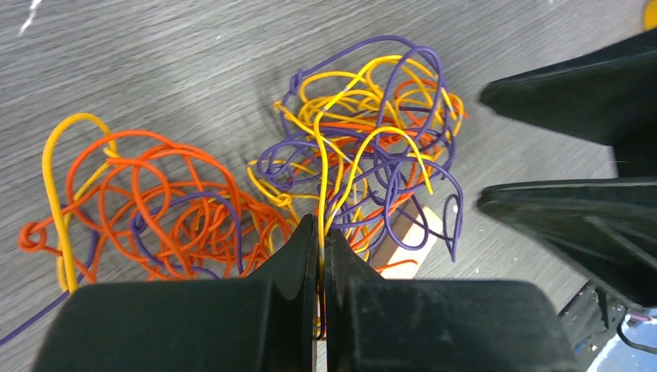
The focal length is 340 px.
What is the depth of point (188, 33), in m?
0.14
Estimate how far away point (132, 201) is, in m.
0.14
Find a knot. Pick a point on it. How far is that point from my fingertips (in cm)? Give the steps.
Where the fingertips would meet: pixel (321, 228), depth ≈ 14.9 cm
Knot: pixel (297, 77), depth ≈ 15.8 cm
Ahead = object depth - fingertip depth = 15.8 - 14.9 = 0.9 cm
Right of the fingertips ≈ -1.1 cm
Down from the fingertips ≈ -7.0 cm
Total distance = sqrt(ahead^2 + right^2 + down^2) = sqrt(0.9^2 + (-1.1)^2 + (-7.0)^2) = 7.1 cm
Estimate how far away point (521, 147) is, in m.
0.26
